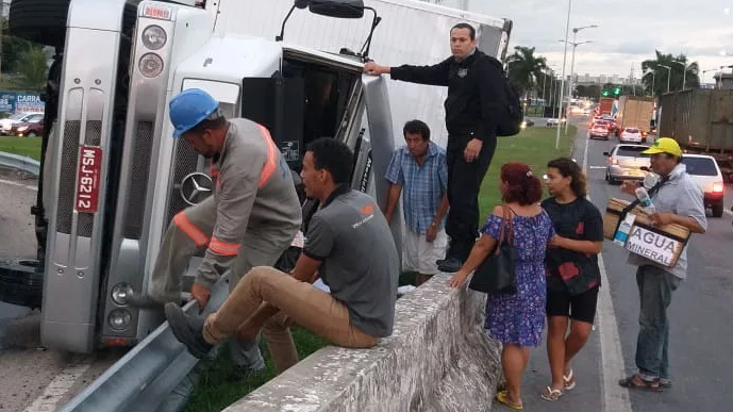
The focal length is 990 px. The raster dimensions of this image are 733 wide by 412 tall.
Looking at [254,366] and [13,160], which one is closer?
[254,366]

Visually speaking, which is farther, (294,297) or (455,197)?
(455,197)

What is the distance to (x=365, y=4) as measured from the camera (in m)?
9.68

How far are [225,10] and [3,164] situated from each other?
9783 millimetres

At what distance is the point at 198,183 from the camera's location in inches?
249

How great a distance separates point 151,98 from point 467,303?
8.99 ft

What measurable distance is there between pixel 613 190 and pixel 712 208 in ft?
22.6

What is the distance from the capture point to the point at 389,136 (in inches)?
359

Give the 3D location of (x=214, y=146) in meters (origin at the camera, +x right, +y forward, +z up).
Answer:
(-0.81, 5.21, 0.32)

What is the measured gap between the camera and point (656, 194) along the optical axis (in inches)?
295

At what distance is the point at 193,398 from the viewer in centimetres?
569

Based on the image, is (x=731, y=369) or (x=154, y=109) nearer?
(x=154, y=109)

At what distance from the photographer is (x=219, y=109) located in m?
5.66

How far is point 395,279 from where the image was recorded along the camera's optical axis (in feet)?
16.0

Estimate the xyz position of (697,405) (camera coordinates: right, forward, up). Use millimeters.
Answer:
(2302, 7235, -1384)

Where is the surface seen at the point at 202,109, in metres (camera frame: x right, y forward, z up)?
(-0.85, 5.06, 0.50)

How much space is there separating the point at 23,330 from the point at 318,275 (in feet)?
12.0

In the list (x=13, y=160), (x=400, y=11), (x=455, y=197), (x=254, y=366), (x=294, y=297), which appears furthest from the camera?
(x=13, y=160)

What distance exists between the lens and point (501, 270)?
6.33m

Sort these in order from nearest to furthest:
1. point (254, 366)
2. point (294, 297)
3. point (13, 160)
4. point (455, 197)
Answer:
point (294, 297) → point (254, 366) → point (455, 197) → point (13, 160)

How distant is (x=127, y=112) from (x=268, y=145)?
156 centimetres

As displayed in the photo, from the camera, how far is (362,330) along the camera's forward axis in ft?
15.5

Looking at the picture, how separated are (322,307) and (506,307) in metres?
2.14
